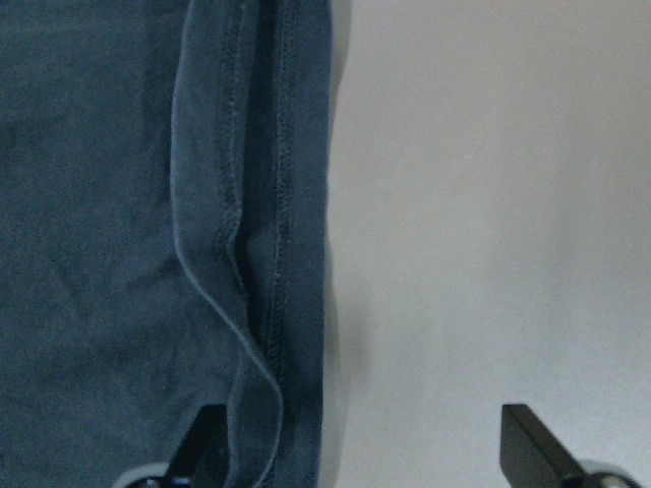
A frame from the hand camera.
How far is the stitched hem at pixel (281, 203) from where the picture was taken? 197 millimetres
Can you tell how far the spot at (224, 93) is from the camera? 207 millimetres
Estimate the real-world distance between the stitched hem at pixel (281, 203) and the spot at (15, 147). 117 millimetres
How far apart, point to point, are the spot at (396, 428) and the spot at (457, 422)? 25 millimetres
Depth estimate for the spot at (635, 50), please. 233 millimetres
